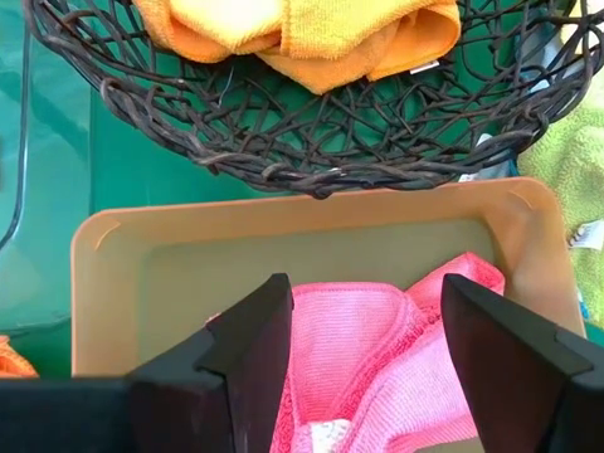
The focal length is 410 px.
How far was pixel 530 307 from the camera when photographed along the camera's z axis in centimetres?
24.8

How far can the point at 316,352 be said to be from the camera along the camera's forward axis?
0.248 meters

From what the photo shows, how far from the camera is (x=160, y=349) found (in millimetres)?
260

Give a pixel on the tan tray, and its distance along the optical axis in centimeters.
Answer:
(308, 233), 27.7 centimeters

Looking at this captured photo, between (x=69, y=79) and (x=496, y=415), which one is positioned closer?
(x=496, y=415)

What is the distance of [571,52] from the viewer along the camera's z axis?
0.691 ft

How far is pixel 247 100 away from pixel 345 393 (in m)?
0.201

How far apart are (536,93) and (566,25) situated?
2.93 inches

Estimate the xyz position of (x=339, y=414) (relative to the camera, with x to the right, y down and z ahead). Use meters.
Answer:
(0.023, 0.113, 0.242)

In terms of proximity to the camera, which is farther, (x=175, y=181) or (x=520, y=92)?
(x=175, y=181)

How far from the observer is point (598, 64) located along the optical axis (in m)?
0.183

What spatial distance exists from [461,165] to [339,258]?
0.123 metres

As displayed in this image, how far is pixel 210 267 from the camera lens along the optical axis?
0.270 meters

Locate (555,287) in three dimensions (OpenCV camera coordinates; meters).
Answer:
(0.146, 0.035, 0.222)

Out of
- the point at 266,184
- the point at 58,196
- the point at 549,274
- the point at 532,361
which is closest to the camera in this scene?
the point at 532,361

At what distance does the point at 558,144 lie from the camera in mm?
241

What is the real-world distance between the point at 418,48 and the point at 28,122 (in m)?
0.274

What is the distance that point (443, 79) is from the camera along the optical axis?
0.293 metres
